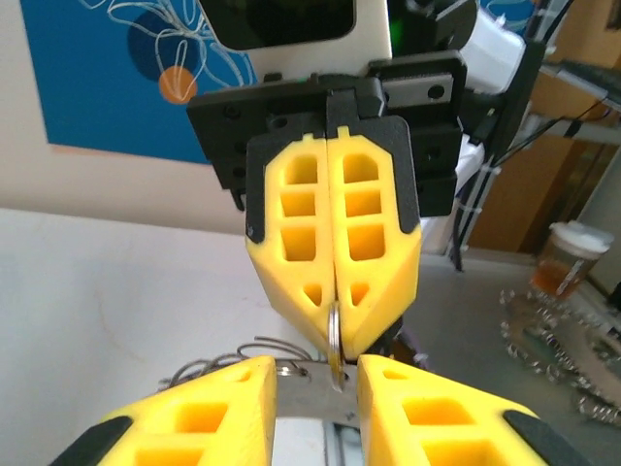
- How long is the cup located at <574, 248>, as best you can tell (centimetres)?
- 14.4 cm
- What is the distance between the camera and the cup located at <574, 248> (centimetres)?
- 67.3 cm
